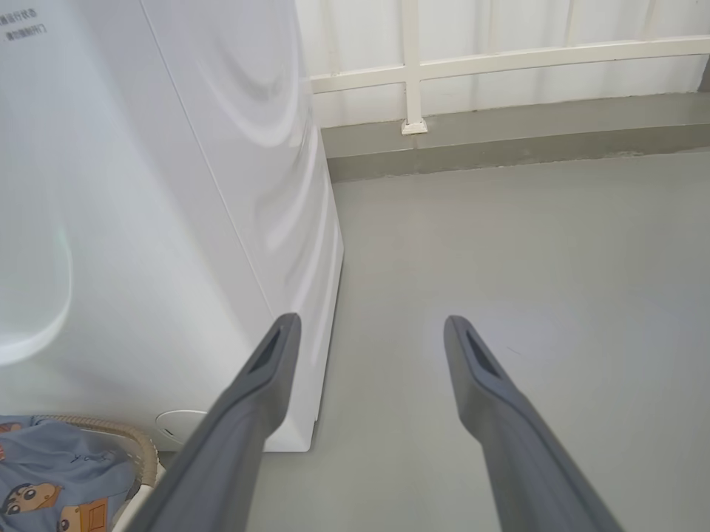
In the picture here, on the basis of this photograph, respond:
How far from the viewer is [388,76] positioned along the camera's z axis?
850mm

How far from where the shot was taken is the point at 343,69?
87.2 centimetres

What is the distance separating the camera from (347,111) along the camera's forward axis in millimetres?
950

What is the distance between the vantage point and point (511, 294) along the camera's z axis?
22.29 inches

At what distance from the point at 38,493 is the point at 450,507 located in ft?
1.195

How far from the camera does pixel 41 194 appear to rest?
220 mm

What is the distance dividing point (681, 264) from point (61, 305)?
0.796m

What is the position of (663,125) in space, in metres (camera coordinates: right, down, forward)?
(0.712, -0.325, 0.798)

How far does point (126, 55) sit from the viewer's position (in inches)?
6.72

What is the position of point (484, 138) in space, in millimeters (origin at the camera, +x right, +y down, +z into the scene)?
(314, -309, 866)

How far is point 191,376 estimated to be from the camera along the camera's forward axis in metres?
0.312

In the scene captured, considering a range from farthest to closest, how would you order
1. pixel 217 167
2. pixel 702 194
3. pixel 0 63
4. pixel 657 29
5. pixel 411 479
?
pixel 657 29, pixel 702 194, pixel 411 479, pixel 217 167, pixel 0 63

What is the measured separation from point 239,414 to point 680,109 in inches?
47.73

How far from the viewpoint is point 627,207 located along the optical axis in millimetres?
691

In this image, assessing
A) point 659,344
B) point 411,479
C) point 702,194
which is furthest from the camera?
point 702,194

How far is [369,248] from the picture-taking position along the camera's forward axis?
711 mm

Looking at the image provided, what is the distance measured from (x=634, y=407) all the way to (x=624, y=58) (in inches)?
32.45

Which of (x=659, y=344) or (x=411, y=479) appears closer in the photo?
(x=411, y=479)

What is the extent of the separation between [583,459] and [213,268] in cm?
41.0

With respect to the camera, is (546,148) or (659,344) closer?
(659,344)

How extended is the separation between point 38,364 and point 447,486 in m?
0.410

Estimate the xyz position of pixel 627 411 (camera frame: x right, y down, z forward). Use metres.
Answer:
(0.310, 0.166, 0.399)

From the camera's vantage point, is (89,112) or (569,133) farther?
(569,133)
